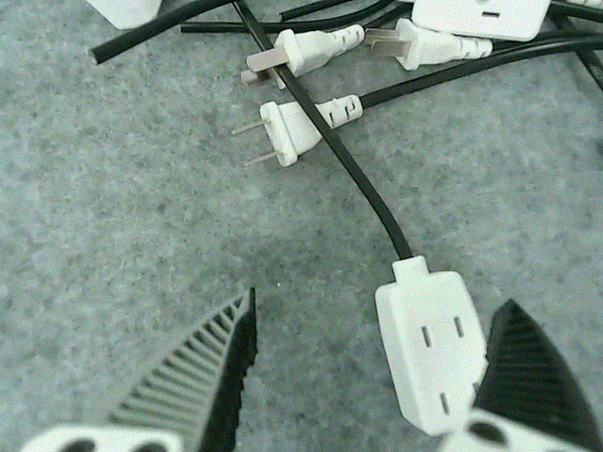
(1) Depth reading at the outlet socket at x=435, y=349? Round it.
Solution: 14 centimetres
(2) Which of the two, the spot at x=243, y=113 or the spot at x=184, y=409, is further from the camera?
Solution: The spot at x=243, y=113
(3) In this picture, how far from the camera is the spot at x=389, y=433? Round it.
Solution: 15 centimetres
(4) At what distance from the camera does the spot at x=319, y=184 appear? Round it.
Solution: 15 centimetres
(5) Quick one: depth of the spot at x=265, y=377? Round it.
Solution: 15 centimetres
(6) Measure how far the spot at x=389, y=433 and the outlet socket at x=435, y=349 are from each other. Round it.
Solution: 4 centimetres
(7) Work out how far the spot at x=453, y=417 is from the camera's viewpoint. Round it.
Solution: 13 centimetres
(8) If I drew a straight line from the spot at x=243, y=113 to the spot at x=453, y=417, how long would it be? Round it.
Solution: 12 centimetres
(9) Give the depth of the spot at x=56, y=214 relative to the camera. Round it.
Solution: 14 centimetres
